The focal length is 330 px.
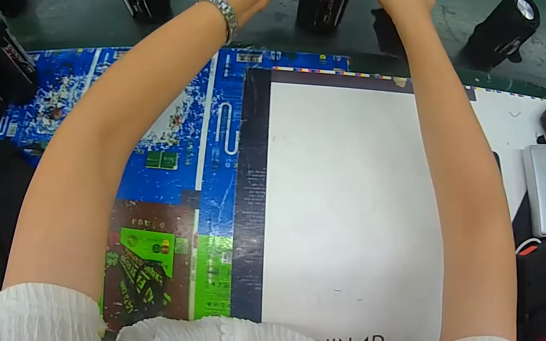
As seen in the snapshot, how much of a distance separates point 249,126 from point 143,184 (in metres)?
0.143

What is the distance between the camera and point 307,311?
33.6 centimetres

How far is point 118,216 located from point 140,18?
0.281 metres

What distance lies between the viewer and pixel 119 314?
1.048ft

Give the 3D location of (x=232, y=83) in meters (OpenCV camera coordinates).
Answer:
(-0.051, -0.109, 0.406)

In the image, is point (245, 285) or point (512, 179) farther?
point (512, 179)

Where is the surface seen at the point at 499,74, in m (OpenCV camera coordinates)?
(0.374, -0.147, 0.436)

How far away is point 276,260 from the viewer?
1.153 ft

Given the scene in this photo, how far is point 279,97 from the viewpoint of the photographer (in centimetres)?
40.3

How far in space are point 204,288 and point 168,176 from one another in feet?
0.440

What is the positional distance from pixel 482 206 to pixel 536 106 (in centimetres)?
34.0

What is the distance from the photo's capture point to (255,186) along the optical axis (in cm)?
37.6

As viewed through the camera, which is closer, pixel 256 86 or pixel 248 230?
pixel 248 230

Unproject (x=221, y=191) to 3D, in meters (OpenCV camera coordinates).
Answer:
(-0.058, 0.024, 0.372)

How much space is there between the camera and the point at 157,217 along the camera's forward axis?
14.03 inches

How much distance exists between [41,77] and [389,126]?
0.493 m

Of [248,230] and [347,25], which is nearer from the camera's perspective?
[248,230]

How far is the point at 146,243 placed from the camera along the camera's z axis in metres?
0.349

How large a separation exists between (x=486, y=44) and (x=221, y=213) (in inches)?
17.92

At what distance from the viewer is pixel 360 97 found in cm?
41.1

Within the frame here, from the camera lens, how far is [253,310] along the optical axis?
0.334m
